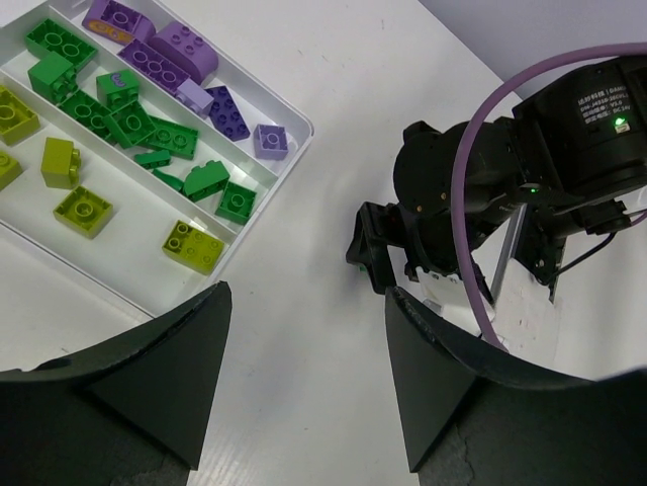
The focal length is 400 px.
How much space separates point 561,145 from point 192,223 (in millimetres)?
316

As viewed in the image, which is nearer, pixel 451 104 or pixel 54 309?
pixel 54 309

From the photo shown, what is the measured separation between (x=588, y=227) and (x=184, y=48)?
56.3 cm

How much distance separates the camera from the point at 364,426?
0.411 metres

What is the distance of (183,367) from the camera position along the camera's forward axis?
0.335 feet

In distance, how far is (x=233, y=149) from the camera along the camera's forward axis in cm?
40.9

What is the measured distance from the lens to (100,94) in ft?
1.209

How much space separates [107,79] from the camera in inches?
14.20

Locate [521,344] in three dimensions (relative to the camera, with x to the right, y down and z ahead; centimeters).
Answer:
(27.4, 13.6, 54.1)

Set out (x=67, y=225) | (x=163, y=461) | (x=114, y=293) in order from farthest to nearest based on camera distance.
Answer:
(x=67, y=225), (x=114, y=293), (x=163, y=461)

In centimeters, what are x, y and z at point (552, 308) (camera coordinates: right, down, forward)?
(35.8, 9.8, 61.1)

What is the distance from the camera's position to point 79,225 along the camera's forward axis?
0.334 meters

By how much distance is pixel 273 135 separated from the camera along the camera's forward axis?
437 millimetres

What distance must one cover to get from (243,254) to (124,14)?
0.890 feet

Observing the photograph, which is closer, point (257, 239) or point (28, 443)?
point (28, 443)

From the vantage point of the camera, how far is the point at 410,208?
273 millimetres

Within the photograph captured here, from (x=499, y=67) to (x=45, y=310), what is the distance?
808 mm

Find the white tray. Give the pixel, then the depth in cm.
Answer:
(121, 248), 35.4 cm
